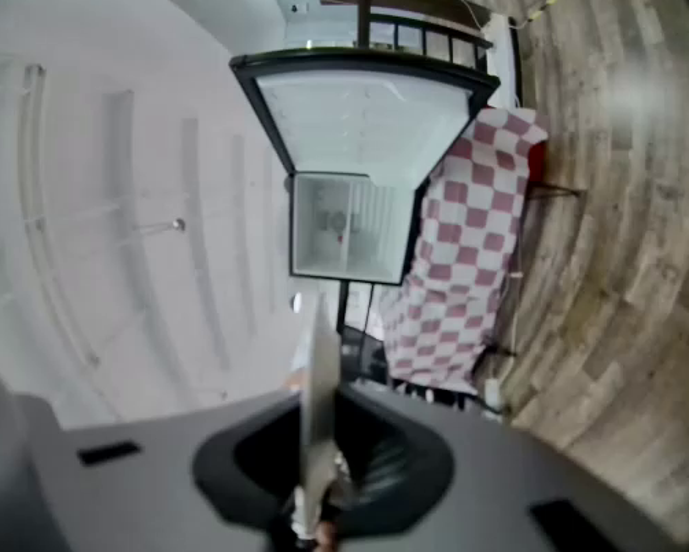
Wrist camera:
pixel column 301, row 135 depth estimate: 18.1 in.
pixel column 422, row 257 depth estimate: 27.8 in.
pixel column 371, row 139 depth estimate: 18.3 in.
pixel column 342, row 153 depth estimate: 20.9 in.
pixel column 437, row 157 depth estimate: 17.2 in.
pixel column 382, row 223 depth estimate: 36.7 in.
